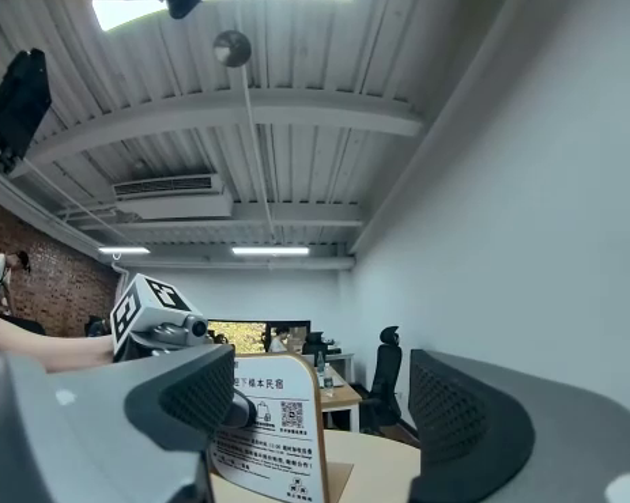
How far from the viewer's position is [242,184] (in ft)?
8.03

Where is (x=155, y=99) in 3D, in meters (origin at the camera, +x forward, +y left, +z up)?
(1.250, 1.351, 1.270)

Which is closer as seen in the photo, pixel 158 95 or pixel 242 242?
pixel 158 95

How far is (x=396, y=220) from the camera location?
7.131 feet

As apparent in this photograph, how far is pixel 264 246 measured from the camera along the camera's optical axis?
118.31 inches

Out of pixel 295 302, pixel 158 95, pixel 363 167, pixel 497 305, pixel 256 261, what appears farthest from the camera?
pixel 295 302

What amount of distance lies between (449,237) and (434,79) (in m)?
1.18

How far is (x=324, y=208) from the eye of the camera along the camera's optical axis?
288.8cm

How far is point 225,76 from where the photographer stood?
121.0cm

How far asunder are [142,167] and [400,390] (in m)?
3.89

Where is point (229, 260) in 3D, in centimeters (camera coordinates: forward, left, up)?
(375.5, 162.6, -16.9)

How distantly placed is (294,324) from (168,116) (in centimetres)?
394.7

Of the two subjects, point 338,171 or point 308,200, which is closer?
point 338,171

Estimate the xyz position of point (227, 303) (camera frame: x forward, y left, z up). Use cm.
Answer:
(408.9, 182.9, -110.0)

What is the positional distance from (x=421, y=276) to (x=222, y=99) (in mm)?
2186

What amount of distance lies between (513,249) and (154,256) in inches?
207.52

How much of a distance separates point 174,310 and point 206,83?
72.91 inches

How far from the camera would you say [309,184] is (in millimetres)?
2525

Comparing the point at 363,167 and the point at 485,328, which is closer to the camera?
the point at 485,328

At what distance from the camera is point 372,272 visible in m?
2.93

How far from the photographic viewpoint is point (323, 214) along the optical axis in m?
2.86

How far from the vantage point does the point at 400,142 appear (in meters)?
1.72

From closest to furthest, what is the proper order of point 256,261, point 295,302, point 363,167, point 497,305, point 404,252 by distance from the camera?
point 497,305 → point 404,252 → point 363,167 → point 256,261 → point 295,302
